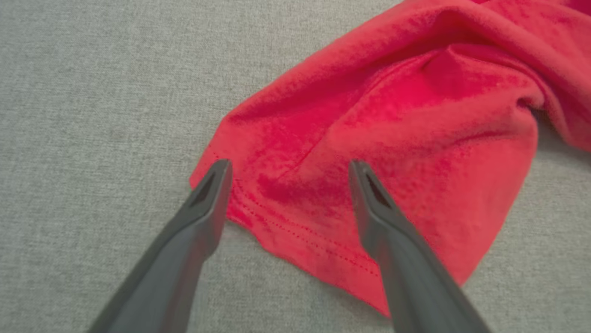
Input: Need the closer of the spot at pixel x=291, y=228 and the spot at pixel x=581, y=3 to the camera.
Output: The spot at pixel x=291, y=228.
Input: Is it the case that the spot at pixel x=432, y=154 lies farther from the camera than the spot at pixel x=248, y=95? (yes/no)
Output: No.
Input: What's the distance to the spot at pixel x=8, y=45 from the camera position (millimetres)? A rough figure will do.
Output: 146 mm.
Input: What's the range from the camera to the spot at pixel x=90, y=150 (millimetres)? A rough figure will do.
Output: 128 mm.
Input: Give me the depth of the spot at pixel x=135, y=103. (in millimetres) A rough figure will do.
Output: 141 mm.
